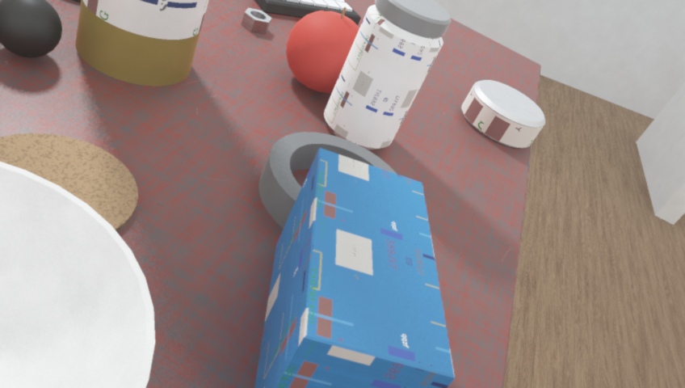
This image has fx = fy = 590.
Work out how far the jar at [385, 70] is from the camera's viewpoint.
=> 449 millimetres.
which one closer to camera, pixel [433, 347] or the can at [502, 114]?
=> Pixel [433, 347].
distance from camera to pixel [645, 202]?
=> 2649 millimetres.
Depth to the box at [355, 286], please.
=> 248 millimetres.
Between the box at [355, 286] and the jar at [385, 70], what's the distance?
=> 243 millimetres.
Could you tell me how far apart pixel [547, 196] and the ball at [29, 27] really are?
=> 2178 millimetres.
